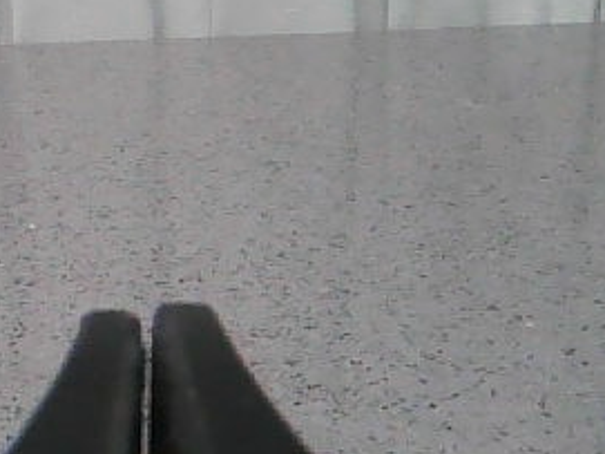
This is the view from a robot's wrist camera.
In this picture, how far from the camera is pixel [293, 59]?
About 719 mm.
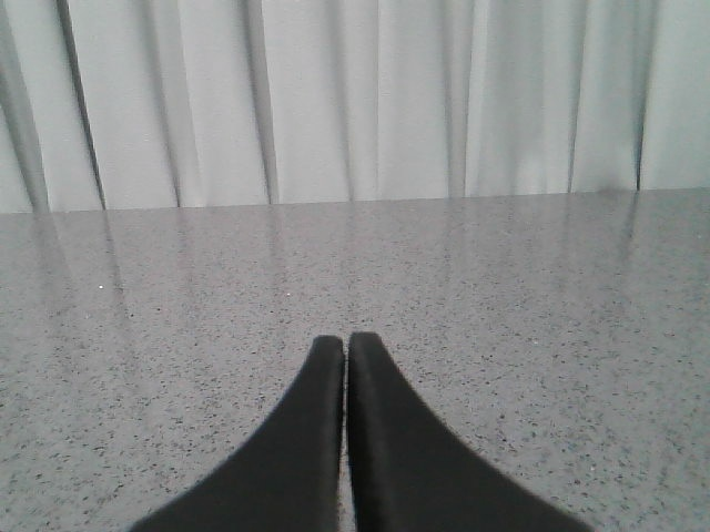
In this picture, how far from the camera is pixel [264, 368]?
About 380 mm.
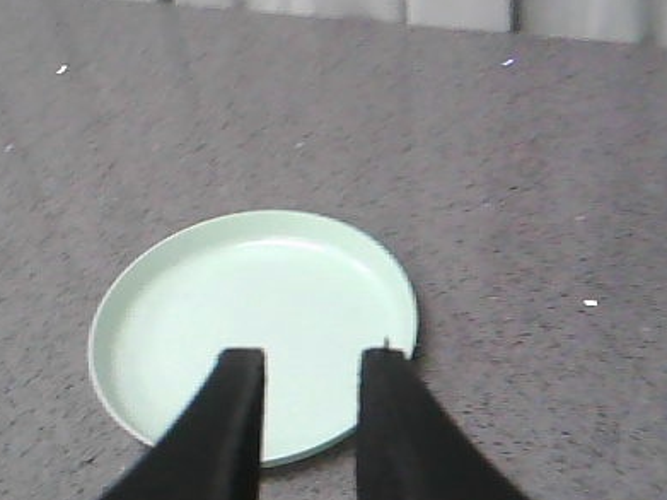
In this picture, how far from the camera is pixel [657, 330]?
About 489 mm.
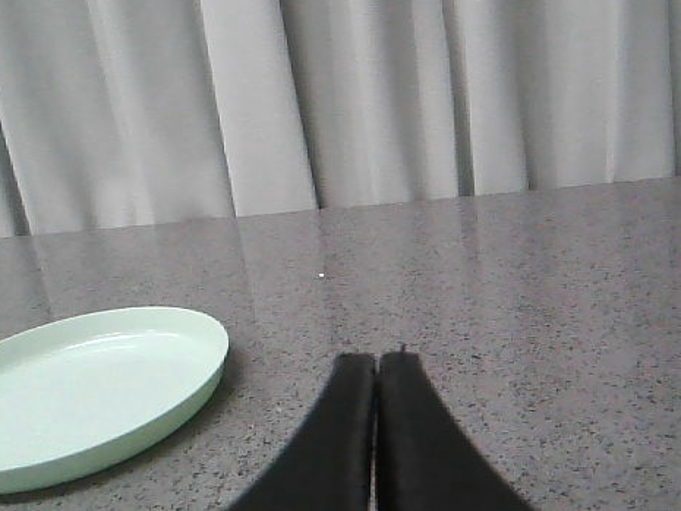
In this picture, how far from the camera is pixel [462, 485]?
About 78 mm.
